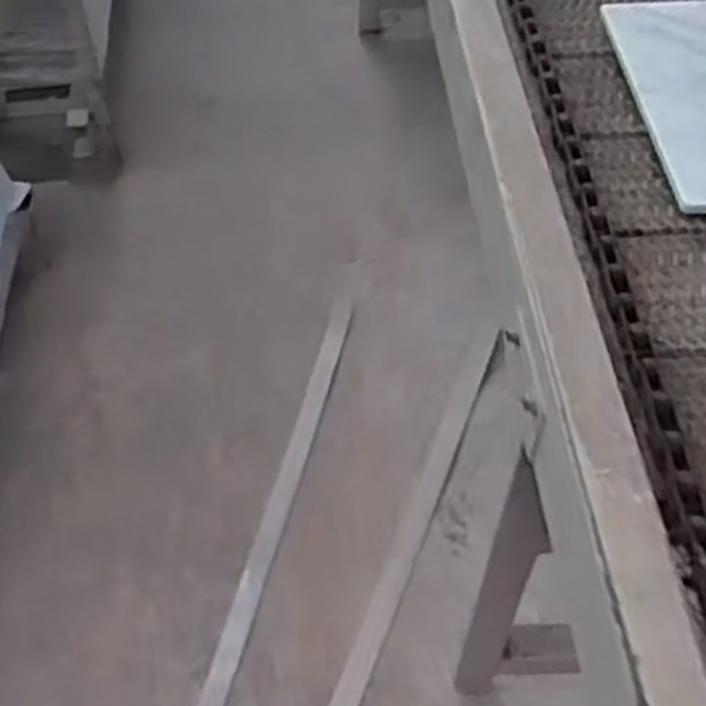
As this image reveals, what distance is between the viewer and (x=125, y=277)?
168.4 cm

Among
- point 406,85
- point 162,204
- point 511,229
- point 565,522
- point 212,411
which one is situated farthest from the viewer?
point 406,85

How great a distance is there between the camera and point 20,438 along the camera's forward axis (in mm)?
1415

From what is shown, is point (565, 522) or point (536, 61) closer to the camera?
point (565, 522)

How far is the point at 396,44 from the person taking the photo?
207.7cm

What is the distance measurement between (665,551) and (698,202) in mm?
325

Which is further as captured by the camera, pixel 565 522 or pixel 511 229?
pixel 511 229

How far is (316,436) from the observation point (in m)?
1.54

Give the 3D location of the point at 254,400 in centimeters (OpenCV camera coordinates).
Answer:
(-16.7, 7.9, 157.5)

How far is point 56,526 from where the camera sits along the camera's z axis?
1.37 metres

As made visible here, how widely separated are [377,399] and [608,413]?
2.949 feet

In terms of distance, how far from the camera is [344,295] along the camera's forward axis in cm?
169.8

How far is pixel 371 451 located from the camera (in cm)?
151.9

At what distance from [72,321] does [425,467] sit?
2.099 feet

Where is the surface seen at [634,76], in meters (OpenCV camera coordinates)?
(0.266, -0.264, 0.921)

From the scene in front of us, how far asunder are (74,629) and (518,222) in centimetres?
87.1

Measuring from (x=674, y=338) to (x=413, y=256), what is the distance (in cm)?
101.6

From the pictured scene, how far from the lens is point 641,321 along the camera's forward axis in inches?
29.43

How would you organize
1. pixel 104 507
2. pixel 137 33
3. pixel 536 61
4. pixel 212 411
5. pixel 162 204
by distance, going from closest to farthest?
pixel 536 61 < pixel 104 507 < pixel 212 411 < pixel 162 204 < pixel 137 33

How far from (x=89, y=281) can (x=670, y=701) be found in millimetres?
1310

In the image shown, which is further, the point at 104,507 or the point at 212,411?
the point at 212,411

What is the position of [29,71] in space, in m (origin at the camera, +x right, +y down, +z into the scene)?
(-0.576, -0.503, 1.624)

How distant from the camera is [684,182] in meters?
0.84
